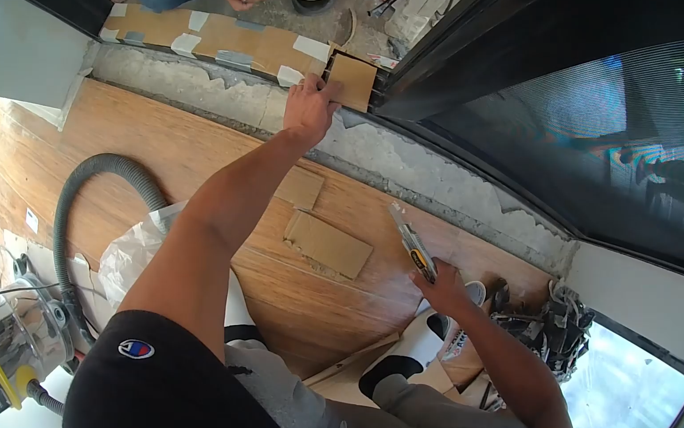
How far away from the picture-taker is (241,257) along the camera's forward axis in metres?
0.502

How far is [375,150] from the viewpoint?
1.809 ft

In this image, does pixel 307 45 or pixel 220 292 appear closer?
pixel 220 292

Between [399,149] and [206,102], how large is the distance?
424 millimetres

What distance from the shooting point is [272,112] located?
1.675ft

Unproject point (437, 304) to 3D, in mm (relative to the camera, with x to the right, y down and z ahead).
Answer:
(163, 153, 422)

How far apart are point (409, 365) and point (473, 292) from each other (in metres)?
0.218

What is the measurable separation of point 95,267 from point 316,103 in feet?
2.081

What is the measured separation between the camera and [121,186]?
452 mm

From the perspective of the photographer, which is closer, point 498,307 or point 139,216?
point 139,216

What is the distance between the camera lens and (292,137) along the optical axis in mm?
391

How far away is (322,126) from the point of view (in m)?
0.424

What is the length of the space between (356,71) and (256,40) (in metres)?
0.209

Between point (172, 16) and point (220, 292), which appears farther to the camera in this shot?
point (172, 16)

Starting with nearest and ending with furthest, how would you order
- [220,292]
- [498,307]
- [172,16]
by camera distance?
[220,292] → [172,16] → [498,307]

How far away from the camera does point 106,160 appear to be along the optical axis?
392 mm

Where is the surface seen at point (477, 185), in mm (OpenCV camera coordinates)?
(326, -66, 594)

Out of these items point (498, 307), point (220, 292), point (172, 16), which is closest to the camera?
point (220, 292)

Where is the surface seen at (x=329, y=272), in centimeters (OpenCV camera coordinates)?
(-2.5, 11.4, 52.5)

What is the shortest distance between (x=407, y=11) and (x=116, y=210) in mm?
814

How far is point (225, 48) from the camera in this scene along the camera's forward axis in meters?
0.429

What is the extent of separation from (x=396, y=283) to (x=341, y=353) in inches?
8.11

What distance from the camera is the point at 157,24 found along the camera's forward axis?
0.384 metres
